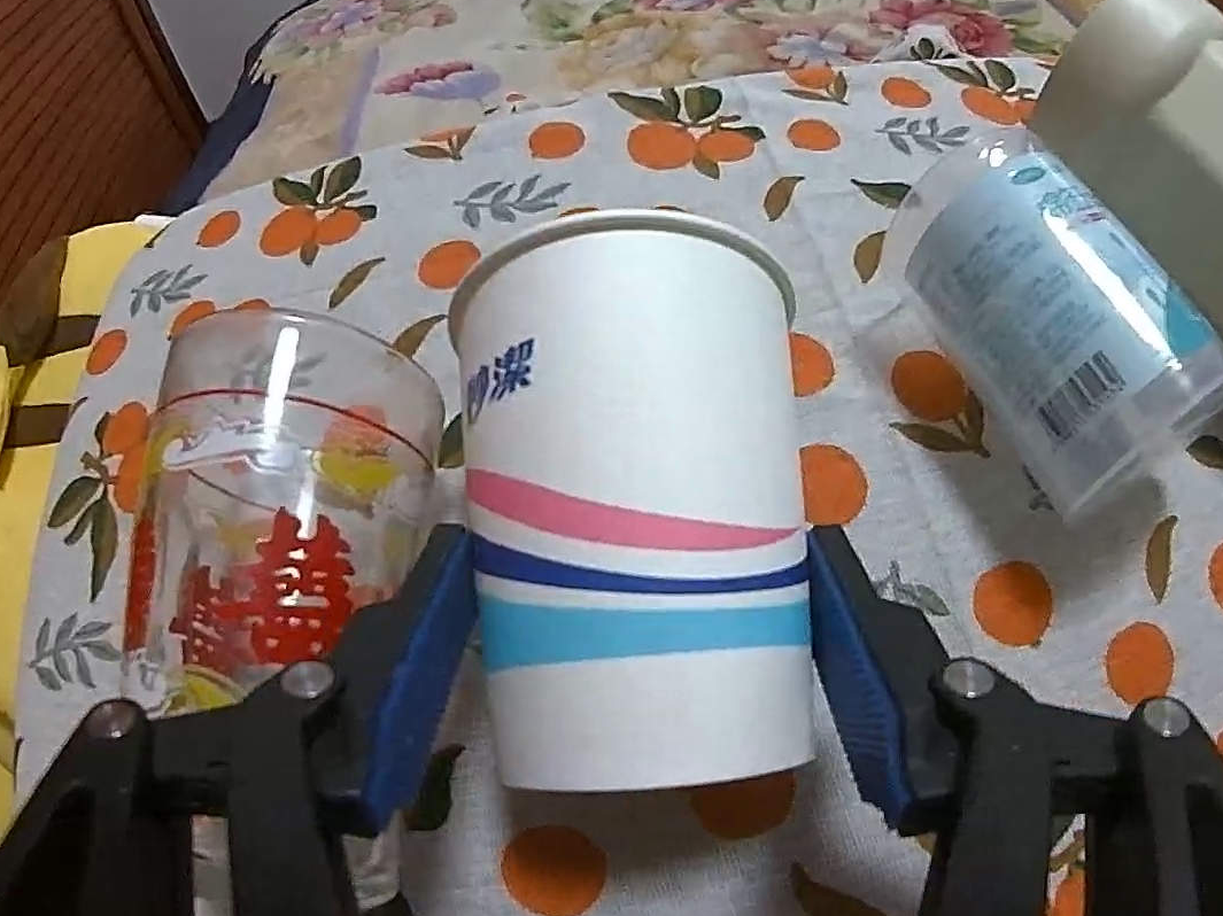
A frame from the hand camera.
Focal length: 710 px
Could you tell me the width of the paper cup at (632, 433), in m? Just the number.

0.05

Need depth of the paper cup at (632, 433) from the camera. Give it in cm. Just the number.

10

